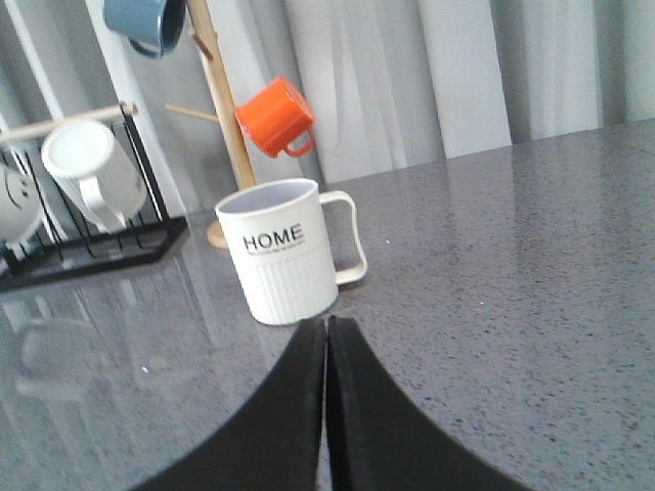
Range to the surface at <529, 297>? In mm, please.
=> 359 mm
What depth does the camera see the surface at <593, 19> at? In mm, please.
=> 650 mm
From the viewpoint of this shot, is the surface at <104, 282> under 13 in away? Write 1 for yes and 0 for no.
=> 0
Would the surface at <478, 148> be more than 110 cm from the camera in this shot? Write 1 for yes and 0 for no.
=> 0
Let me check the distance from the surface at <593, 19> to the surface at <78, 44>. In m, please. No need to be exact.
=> 0.69 m
